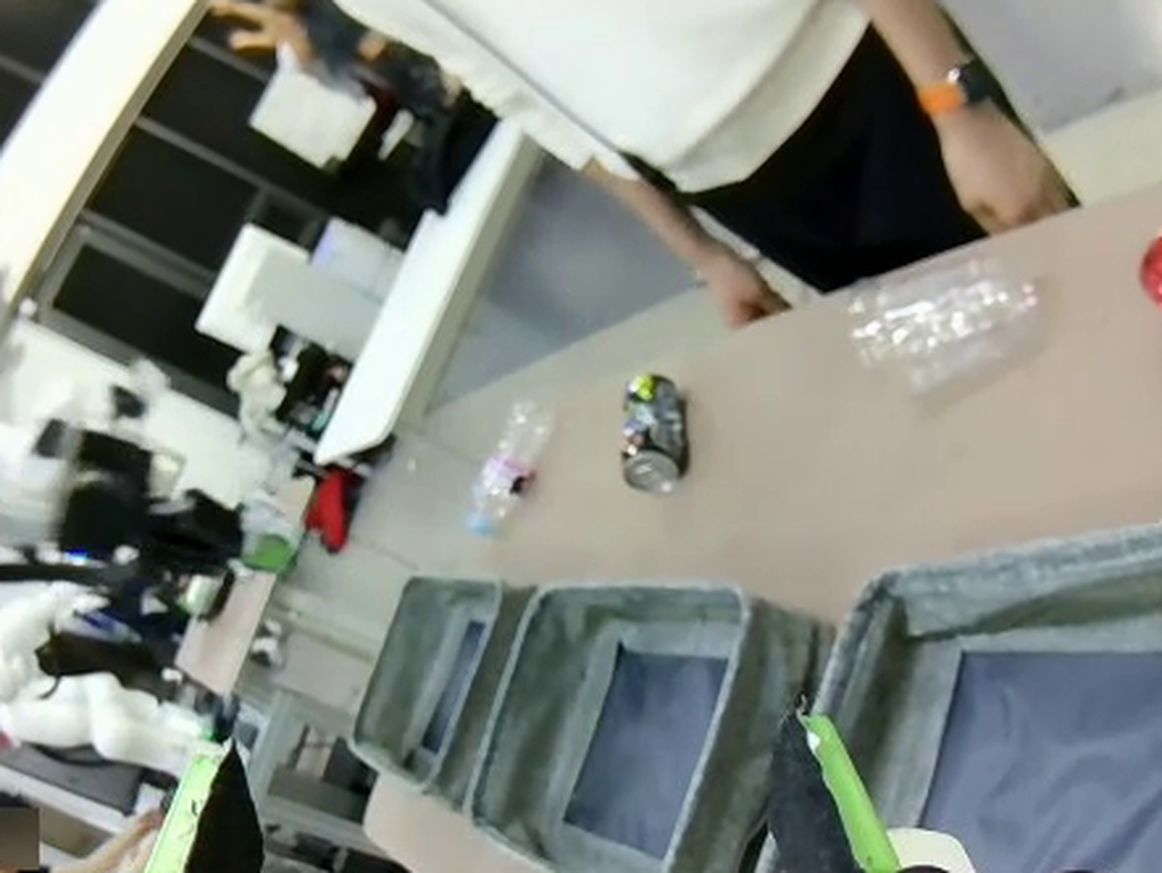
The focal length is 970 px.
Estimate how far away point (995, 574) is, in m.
0.427
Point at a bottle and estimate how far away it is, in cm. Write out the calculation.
Pixel: (506, 474)
Edge pixels: (478, 531), (541, 407)
Apparent size = √((541 − 478)² + (531 − 407)²) = 139 px
Physical size ≈ 17.1 cm
Distance from the camera = focal length × physical size ÷ apparent size = 970 × 17.1 ÷ 139 = 119.3 cm
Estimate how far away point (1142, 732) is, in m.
0.368
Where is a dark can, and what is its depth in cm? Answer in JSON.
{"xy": [653, 435], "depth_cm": 86.3}
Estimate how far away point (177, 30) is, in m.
4.771
